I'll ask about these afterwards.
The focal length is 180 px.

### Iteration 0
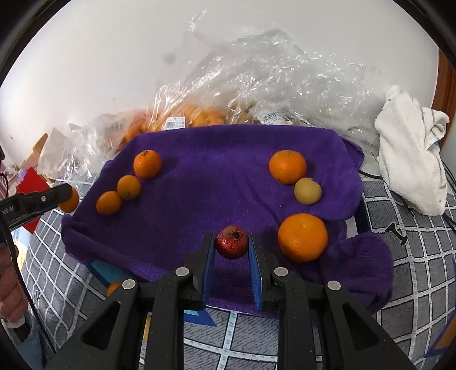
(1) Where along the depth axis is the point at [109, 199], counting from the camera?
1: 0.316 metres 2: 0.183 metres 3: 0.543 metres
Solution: 2: 0.183 metres
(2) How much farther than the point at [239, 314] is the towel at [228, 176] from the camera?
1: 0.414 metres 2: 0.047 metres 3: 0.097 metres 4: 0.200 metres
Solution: 3: 0.097 metres
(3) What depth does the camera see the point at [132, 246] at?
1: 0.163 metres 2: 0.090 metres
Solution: 1: 0.163 metres
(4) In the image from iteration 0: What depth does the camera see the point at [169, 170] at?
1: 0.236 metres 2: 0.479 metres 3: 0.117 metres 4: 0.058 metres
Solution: 1: 0.236 metres

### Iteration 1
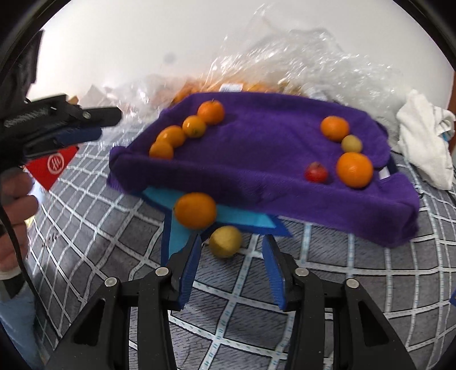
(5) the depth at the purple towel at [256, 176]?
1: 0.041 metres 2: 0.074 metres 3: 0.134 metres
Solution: 3: 0.134 metres
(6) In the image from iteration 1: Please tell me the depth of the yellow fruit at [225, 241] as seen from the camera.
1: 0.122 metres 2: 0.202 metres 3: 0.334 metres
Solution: 1: 0.122 metres
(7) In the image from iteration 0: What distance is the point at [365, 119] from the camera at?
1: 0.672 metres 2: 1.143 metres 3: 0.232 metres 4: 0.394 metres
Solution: 3: 0.232 metres
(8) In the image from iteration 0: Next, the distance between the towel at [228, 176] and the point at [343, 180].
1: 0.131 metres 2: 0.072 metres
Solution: 1: 0.131 metres
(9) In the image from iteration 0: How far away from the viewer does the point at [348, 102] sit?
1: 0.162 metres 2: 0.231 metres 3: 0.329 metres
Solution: 2: 0.231 metres
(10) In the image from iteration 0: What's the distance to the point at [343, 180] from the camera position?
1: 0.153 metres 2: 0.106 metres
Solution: 1: 0.153 metres
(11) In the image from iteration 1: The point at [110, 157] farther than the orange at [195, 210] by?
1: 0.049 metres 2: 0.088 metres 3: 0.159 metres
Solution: 1: 0.049 metres
